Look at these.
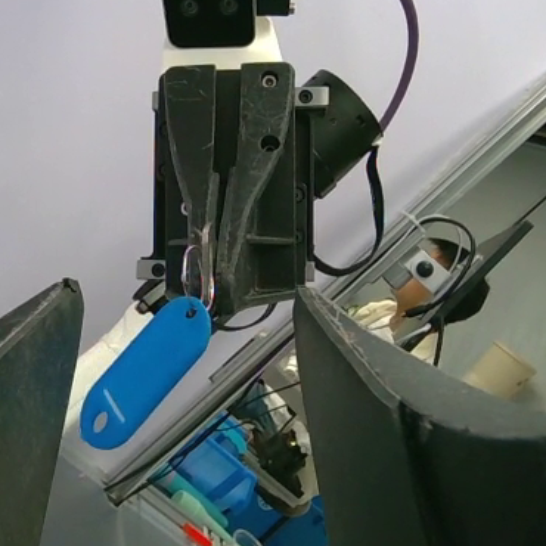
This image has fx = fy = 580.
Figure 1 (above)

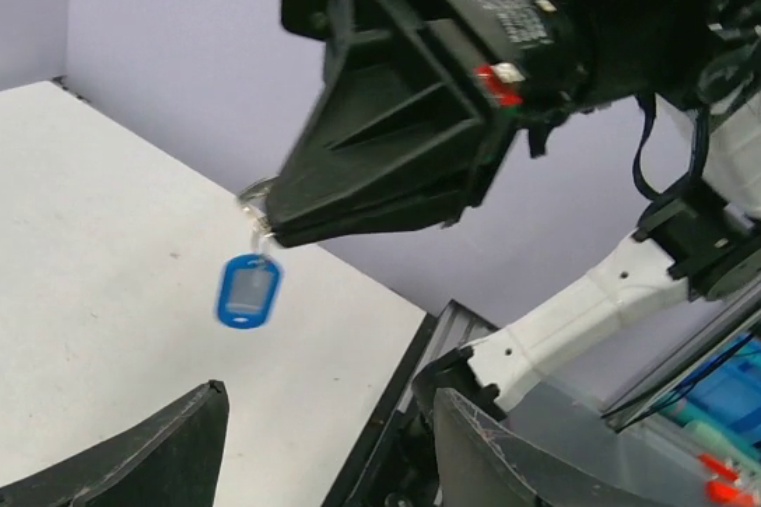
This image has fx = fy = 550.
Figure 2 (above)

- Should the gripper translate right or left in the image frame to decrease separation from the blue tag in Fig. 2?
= left
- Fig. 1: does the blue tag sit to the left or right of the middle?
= left
